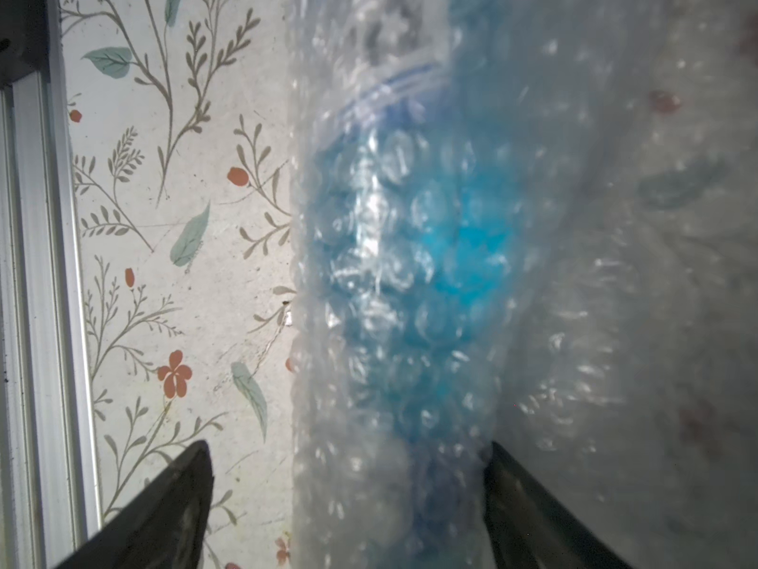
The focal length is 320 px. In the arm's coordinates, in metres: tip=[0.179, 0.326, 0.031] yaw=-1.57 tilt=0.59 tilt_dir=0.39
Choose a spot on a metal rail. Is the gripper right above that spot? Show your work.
Metal rail: pixel (30, 296)
Going straight down, the gripper lands at: (364, 432)
Offset right in the image ~ -0.182 m
Offset up in the image ~ 0.047 m
Image right, in the arm's axes = (cos(yaw), sin(yaw)) = (cos(-1.57), sin(-1.57)) = (0.001, -1.000)
Image up, in the arm's axes = (-sin(yaw), cos(yaw)) = (1.000, 0.001)
Move = offset right * image right + offset up * image up = -0.182 * (0.001, -1.000) + 0.047 * (1.000, 0.001) = (0.047, 0.182) m
Target = tip + move = (0.179, 0.326) + (0.047, 0.182) = (0.226, 0.508) m
Distance to move = sqrt(0.047**2 + 0.182**2) = 0.188 m
Lined up (within 0.02 m)? 0.188 >= 0.02, so no
